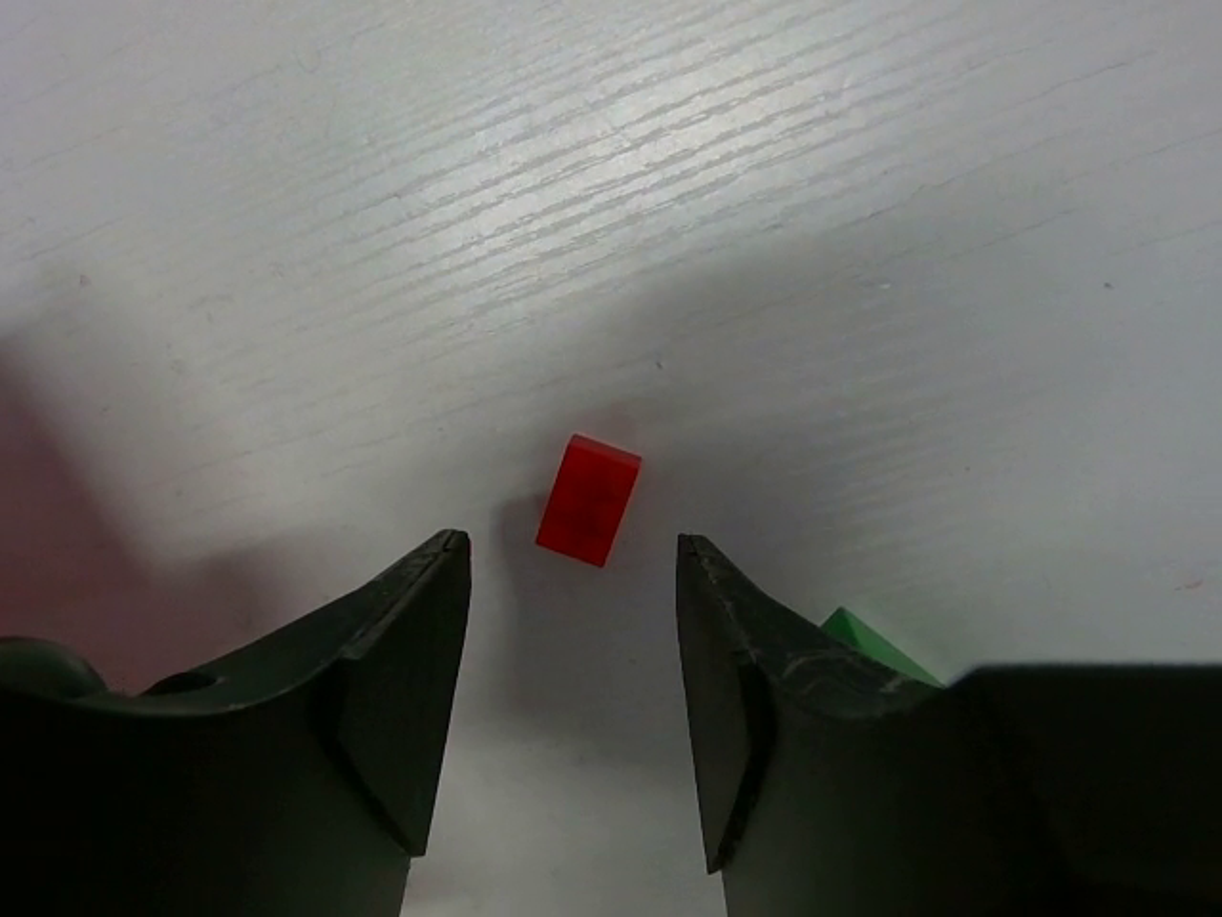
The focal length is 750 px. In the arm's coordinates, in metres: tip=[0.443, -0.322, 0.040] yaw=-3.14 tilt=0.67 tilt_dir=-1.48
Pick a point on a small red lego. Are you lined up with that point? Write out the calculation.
Small red lego: at (590, 499)
Where the gripper would land if lowered vertically: (576, 531)
Error right in the image ~ 0.003 m
Error up in the image ~ 0.007 m
Image right, in the arm's axes = (cos(yaw), sin(yaw)) = (cos(-3.14), sin(-3.14)) = (-1.000, -0.002)
Image up, in the arm's axes = (-sin(yaw), cos(yaw)) = (0.002, -1.000)
Move = error right * image right + error up * image up = 0.003 * (-1.000, -0.002) + 0.007 * (0.002, -1.000) = (-0.003, -0.007) m
Target = tip + move = (0.443, -0.322) + (-0.003, -0.007) = (0.440, -0.329) m
Distance to move = sqrt((-0.003)**2 + (-0.007)**2) = 0.008 m
Lined up (within 0.02 m)? 0.008 < 0.02, so yes
